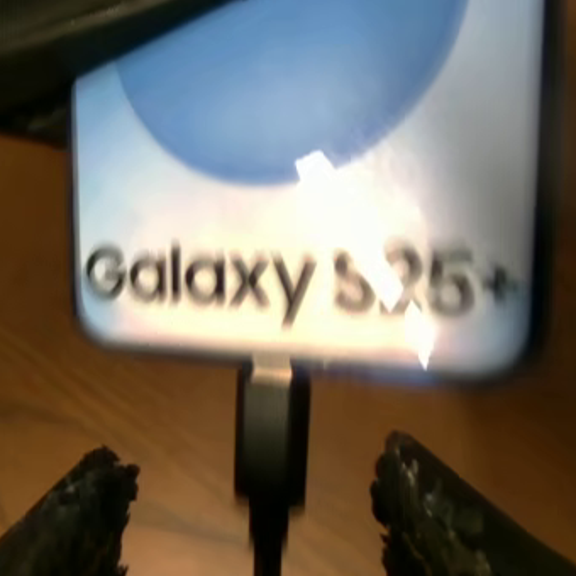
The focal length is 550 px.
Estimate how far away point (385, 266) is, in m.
0.08
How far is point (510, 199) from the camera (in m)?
0.07
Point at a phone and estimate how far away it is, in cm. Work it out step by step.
Location: (315, 136)
Opposite edges: (75, 184), (553, 184)
Apparent span = 553 − 75 = 478 px
Real span ≈ 7.2 cm
Depth = focal length × real span ÷ apparent span = 550 × 7.2 ÷ 478 = 8.3 cm
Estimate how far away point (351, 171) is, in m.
0.08
